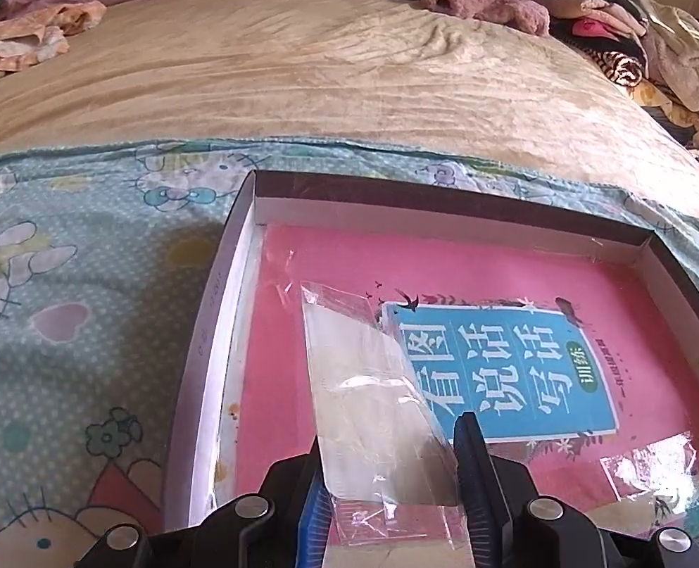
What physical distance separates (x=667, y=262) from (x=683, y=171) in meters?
0.456

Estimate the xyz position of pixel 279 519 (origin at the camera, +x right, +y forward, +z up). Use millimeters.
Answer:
(-15, 75, -45)

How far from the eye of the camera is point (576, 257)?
288 mm

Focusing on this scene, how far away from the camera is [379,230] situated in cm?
27.1

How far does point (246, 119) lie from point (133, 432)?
1.005 feet

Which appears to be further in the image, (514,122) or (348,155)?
(514,122)

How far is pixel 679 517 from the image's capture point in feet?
0.482

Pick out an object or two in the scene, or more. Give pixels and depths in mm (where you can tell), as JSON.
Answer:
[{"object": "shallow box", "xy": [217, 296], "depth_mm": 185}, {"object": "clear plastic packet", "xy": [369, 402]}]

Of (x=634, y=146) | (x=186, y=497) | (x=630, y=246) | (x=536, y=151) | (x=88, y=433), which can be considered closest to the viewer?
(x=186, y=497)

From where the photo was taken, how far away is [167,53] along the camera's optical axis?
0.534 meters

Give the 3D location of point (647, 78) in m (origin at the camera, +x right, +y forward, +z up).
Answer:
(1.085, 1.219, 0.817)

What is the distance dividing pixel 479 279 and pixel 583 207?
177 mm

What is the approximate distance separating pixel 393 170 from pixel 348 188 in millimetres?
86

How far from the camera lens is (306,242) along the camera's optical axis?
0.845 ft

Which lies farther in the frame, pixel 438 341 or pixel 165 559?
pixel 438 341

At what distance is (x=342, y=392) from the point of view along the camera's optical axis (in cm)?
12.1

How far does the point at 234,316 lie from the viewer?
20.7 cm

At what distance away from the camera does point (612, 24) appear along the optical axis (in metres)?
1.138
